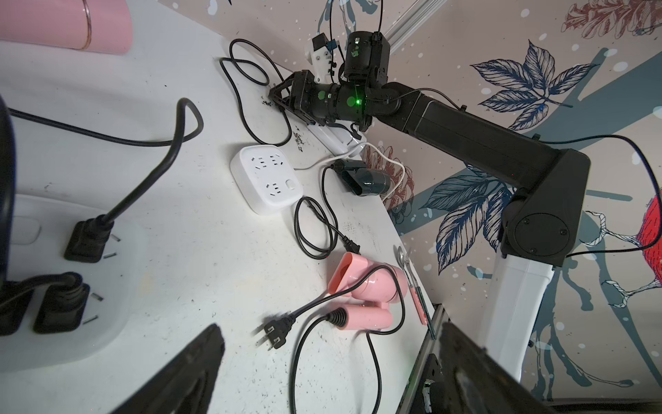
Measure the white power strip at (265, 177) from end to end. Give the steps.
Physical span ≈ 9.9 cm
Edge pixels: (248, 146), (282, 208)
Apparent span = √((282 − 248)² + (208 − 146)²) = 71 px
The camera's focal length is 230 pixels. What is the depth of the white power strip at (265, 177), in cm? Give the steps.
Depth = focal length × physical span ÷ apparent span = 230 × 9.9 ÷ 71 = 32.1 cm
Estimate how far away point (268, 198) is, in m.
0.322
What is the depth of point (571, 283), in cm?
52.3
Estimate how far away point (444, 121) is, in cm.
32.6
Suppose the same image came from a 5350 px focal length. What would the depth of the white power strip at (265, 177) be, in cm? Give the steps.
Depth = focal length × physical span ÷ apparent span = 5350 × 9.9 ÷ 71 = 746.0 cm
